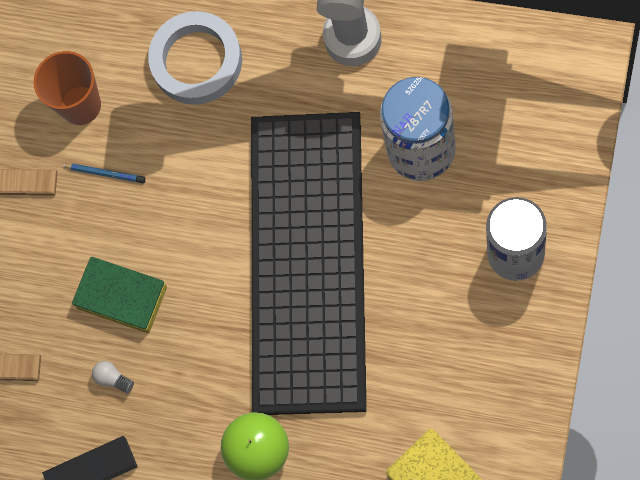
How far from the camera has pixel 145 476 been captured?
209.4cm

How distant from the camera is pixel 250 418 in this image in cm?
203.8

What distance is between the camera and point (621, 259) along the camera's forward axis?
9.562ft

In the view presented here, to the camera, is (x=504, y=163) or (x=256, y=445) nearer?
(x=256, y=445)

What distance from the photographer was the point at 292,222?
2.140 m

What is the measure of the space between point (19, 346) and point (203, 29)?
1.445 feet

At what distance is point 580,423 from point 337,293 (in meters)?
0.863

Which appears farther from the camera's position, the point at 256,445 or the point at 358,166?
the point at 358,166

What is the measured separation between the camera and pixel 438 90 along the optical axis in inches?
79.84

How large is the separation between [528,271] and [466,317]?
0.299 ft

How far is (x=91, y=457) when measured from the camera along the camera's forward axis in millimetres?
2087

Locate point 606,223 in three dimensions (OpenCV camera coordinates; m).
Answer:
(0.458, -0.026, 2.933)

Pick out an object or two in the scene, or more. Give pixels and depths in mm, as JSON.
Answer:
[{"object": "jar", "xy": [418, 128], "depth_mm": 2018}, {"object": "block", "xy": [96, 463], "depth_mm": 2085}]

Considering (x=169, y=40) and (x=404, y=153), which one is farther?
(x=169, y=40)

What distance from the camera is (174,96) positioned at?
7.212ft

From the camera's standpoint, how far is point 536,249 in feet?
6.581

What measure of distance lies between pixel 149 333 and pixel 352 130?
1.106 ft

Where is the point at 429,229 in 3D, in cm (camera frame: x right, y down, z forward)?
(12.8, -1.2, 213.9)
